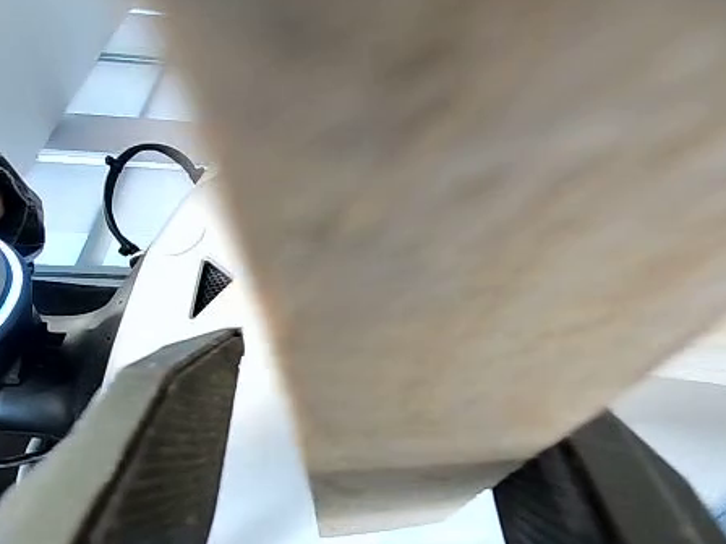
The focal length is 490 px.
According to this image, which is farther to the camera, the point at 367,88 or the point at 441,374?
the point at 441,374

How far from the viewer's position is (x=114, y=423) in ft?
0.199

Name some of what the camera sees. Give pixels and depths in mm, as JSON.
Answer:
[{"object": "board", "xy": [499, 178], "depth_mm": 41}]

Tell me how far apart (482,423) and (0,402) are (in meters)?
0.204

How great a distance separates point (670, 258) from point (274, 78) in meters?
0.039

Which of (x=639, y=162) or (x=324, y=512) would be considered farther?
(x=324, y=512)

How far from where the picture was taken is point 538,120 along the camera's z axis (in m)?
0.038

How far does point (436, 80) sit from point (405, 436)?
0.044 meters

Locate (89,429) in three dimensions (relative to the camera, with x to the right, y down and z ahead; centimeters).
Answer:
(-3.5, 2.0, 6.0)

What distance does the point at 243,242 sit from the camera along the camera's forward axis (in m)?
0.044

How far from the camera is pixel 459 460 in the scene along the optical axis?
68mm

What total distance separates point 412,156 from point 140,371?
0.176 feet

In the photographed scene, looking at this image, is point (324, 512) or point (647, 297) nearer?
point (647, 297)

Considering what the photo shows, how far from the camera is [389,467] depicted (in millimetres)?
68

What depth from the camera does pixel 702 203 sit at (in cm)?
4.4

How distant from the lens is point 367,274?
46 millimetres

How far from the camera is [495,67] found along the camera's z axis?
0.036m

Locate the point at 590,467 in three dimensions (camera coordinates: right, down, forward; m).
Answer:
(0.028, 0.024, 0.061)
